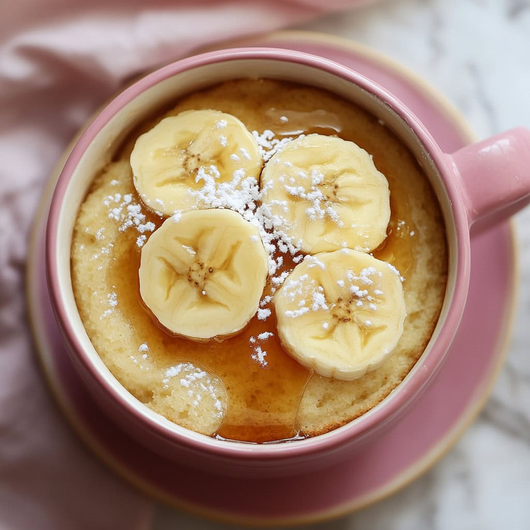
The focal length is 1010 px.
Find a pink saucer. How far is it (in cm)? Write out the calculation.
Position in the image: (372, 458)
Edge pixels: (146, 491), (506, 224)
Size in pixels = sqrt((506 - 146)**2 + (491 - 224)**2) = 448 px
Real size ~ 12.8 cm
Depth = focal length * real size / size in pixels = 1010 * 12.8 / 448 = 28.9 cm
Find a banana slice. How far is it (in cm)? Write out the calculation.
Position in the image: (203, 274)
Edge pixels: (167, 328), (241, 218)
Size in pixels = sqrt((241 - 167)**2 + (328 - 218)**2) = 133 px
Real size ~ 3.3 cm
Depth = focal length * real size / size in pixels = 1010 * 3.3 / 133 = 25.1 cm
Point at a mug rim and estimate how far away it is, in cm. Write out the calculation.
Position in the image: (363, 419)
Edge pixels: (87, 130), (430, 374)
Size in pixels = sqrt((430 - 87)**2 + (374 - 130)**2) = 421 px
Real size ~ 10.2 cm
Depth = focal length * real size / size in pixels = 1010 * 10.2 / 421 = 24.5 cm
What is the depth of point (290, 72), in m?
0.27
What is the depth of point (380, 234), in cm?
25.4
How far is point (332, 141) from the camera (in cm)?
26.1
